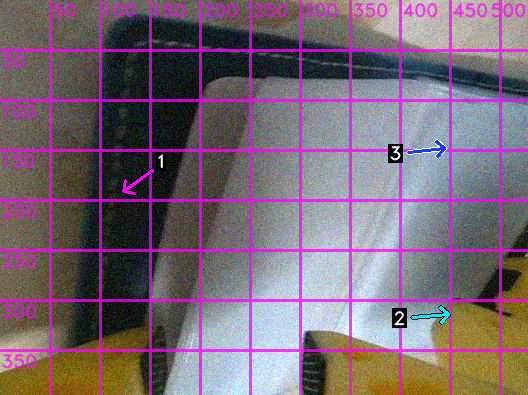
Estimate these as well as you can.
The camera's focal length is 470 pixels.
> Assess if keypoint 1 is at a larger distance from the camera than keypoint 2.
No.
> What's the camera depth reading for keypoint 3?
About 0.120 m.
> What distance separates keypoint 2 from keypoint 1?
About 0.111 m.
